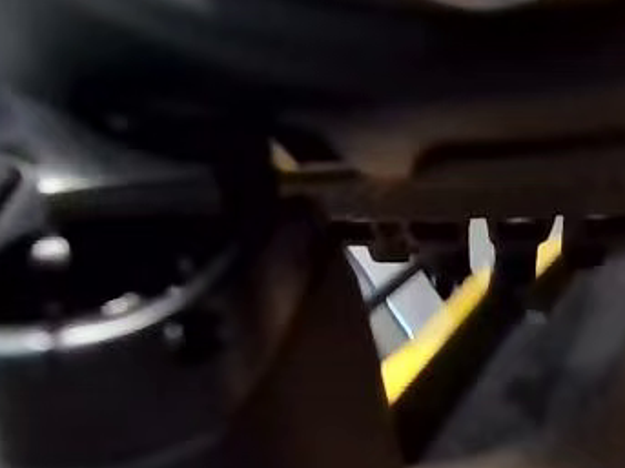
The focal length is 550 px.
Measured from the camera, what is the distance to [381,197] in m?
0.065

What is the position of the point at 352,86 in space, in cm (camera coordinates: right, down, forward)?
(0.4, -1.3, 5.1)

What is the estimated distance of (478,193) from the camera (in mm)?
63

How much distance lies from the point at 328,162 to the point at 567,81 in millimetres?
25

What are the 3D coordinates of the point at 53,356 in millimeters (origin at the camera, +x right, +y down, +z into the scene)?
(-20, 10, 48)

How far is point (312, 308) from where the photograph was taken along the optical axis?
0.201ft

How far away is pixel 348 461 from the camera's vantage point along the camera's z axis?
64 mm

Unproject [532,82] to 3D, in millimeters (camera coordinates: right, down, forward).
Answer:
(19, -13, 48)

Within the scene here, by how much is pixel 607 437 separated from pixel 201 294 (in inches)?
4.84

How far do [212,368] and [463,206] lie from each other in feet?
0.114

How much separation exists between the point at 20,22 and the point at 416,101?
0.115 feet

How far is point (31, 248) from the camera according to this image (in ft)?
0.193

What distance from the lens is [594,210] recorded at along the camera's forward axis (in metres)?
0.065

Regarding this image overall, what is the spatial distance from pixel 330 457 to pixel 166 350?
0.024 meters

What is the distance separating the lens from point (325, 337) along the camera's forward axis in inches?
2.47

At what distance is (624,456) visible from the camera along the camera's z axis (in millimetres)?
128

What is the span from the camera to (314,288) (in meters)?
0.062
